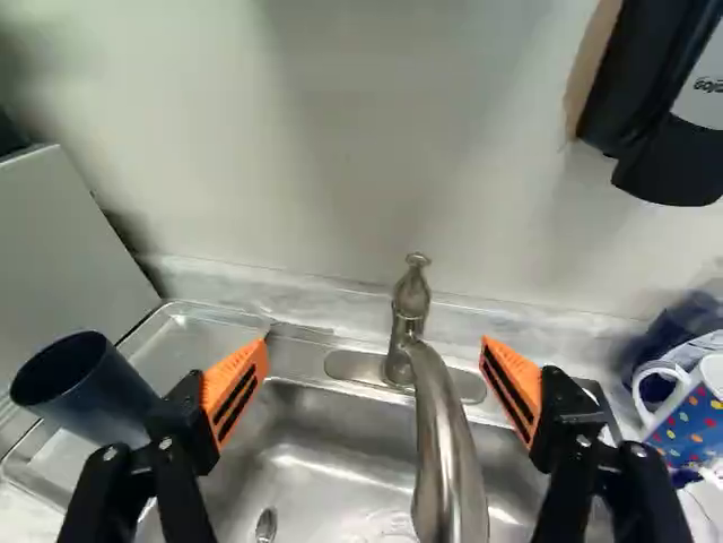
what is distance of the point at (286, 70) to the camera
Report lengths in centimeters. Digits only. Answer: 29.8
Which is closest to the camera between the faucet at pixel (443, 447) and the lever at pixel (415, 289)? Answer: faucet
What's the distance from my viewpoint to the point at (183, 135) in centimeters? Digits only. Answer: 37.2
